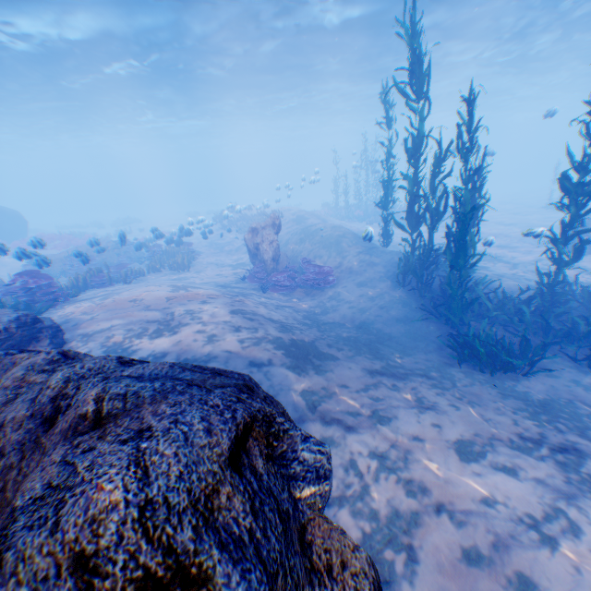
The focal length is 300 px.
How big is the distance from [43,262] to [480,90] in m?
46.5

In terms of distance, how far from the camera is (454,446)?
13.1 ft

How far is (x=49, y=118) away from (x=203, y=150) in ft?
148

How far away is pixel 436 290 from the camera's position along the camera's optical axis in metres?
10.0

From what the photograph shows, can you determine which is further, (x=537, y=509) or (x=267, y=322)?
(x=267, y=322)

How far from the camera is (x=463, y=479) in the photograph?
3.54 meters

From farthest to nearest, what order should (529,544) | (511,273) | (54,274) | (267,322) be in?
(54,274)
(511,273)
(267,322)
(529,544)

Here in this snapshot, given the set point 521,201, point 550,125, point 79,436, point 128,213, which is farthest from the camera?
point 550,125

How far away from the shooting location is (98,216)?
60.0 metres

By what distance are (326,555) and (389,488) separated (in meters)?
2.82

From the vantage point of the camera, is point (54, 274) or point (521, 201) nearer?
point (54, 274)

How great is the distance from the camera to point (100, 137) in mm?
47375

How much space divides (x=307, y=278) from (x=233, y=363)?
23.9 feet

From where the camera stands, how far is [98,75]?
22422 mm

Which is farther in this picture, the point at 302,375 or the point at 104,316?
the point at 104,316

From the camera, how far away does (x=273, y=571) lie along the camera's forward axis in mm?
898

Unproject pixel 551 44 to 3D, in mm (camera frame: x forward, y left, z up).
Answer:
(23156, -20081, 19647)

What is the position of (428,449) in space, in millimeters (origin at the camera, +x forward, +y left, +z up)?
(3969, -1792, -2065)

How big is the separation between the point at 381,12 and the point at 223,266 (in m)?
16.8

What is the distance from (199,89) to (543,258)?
98.8ft

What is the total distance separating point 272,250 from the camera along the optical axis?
42.5 ft

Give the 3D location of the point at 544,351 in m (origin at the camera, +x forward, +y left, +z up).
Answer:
(7.33, -6.17, -1.39)

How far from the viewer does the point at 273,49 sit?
2025 cm
